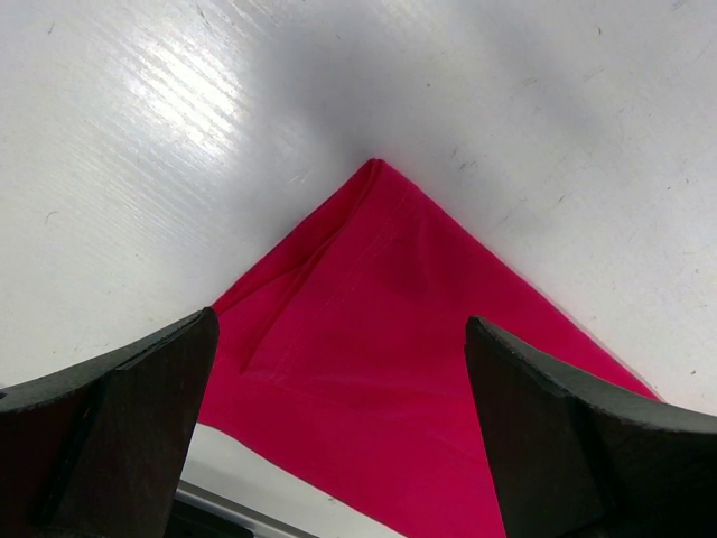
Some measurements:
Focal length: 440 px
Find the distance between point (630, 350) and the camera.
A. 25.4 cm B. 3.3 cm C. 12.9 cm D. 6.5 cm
A
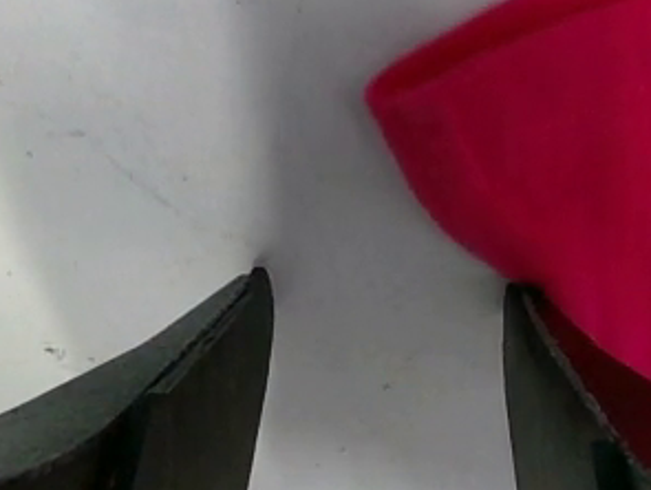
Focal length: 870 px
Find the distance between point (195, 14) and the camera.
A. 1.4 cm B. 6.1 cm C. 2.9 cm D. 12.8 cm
D
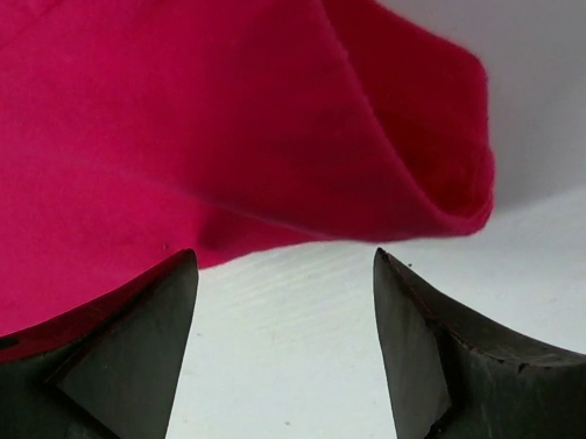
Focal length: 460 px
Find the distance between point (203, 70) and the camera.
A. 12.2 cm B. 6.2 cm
A
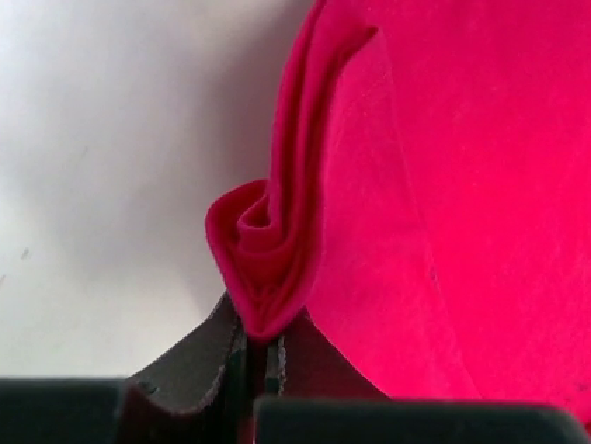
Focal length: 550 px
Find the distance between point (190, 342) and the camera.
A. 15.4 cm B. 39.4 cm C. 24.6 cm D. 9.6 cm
D
